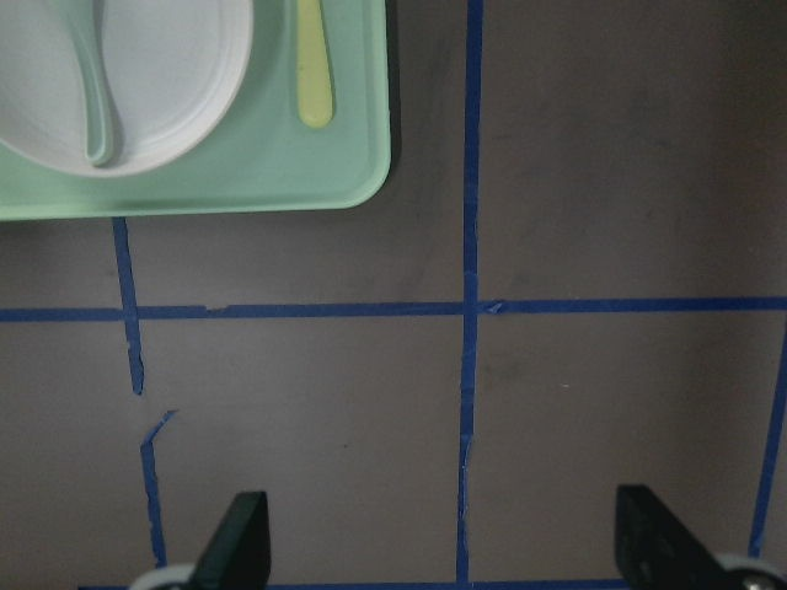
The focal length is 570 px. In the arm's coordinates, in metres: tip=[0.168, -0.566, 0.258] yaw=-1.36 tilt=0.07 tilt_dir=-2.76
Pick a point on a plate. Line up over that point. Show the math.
Plate: pixel (161, 74)
Where the gripper would land: (410, 316)
Gap right in the picture ≈ -0.157 m
Gap up in the picture ≈ 0.168 m
Picture right, in the arm's axes = (cos(yaw), sin(yaw)) = (cos(-1.36), sin(-1.36)) = (0.209, -0.978)
Picture up, in the arm's axes = (-sin(yaw), cos(yaw)) = (0.978, 0.209)
Move = gap right × picture right + gap up × picture up = -0.157 × (0.209, -0.978) + 0.168 × (0.978, 0.209) = (0.131, 0.189) m
New position = tip + move = (0.168, -0.566) + (0.131, 0.189) = (0.299, -0.377) m
Distance to move = √(0.131² + 0.189²) = 0.230 m
Already lined up (within 0.02 m)? 0.230 ≥ 0.02, so no
